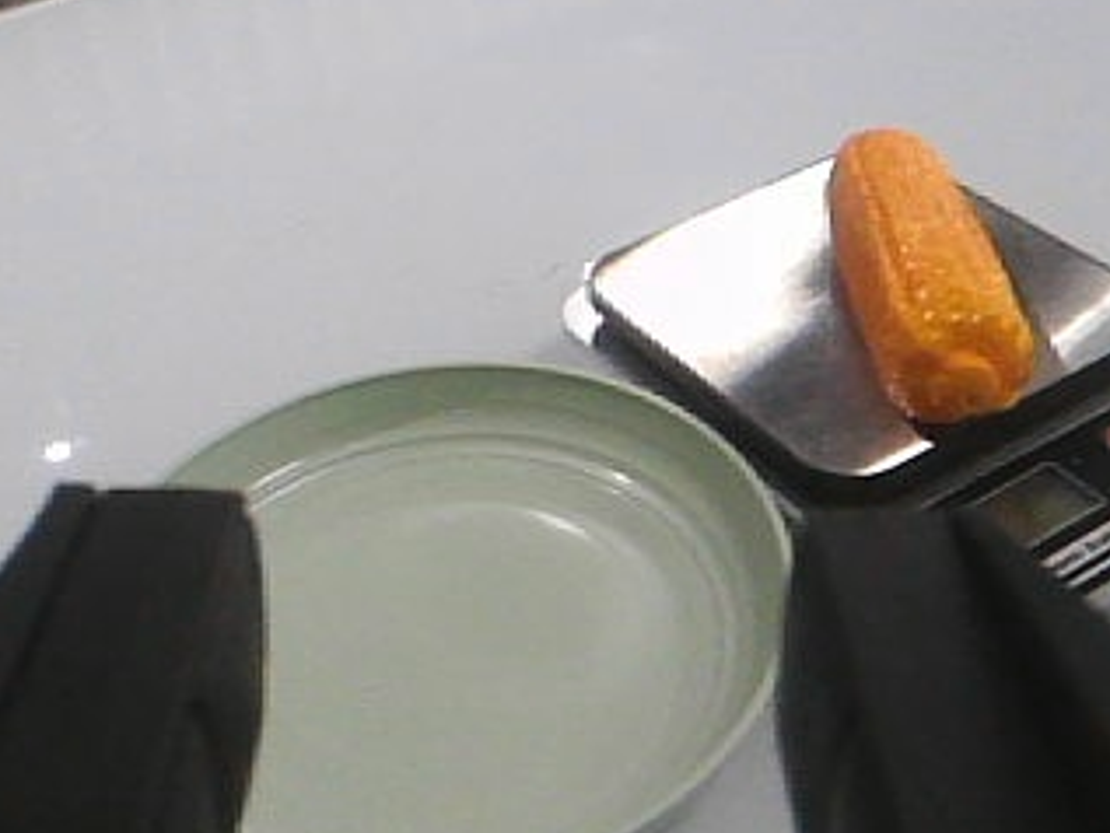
Grasp planning: width of the corn at (x=929, y=295)?
A. 4.6 cm B. 8.6 cm C. 16.4 cm

A

what depth is the plate at (x=523, y=568) at
A. 24.2 cm B. 11.8 cm C. 49.8 cm

C

Could you estimate how far the corn at (x=929, y=295) is from the camera?
A. 71.0 cm B. 156.2 cm C. 47.9 cm D. 105.3 cm

C

